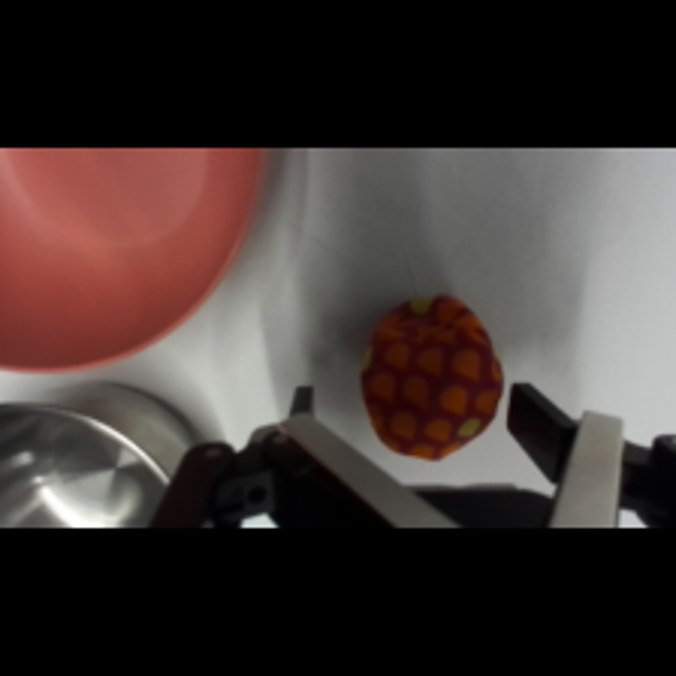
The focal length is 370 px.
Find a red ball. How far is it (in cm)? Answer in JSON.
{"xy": [433, 375], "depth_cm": 13.2}
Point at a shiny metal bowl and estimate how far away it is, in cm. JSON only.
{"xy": [76, 460], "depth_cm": 20.9}
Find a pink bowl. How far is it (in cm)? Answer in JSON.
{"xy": [107, 248], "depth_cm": 17.3}
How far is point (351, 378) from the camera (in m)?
0.192
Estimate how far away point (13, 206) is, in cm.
16.5
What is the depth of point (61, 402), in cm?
18.3
